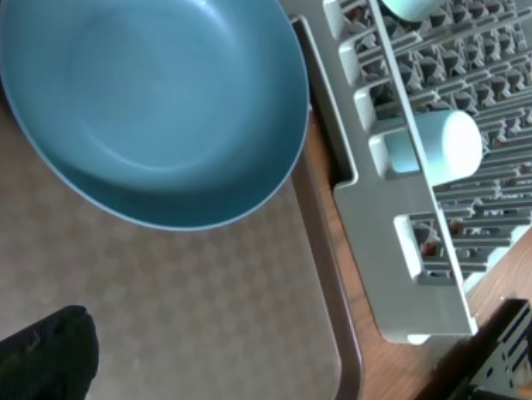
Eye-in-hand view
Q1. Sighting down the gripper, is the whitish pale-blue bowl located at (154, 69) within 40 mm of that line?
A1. Nope

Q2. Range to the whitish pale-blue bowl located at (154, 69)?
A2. 322 mm

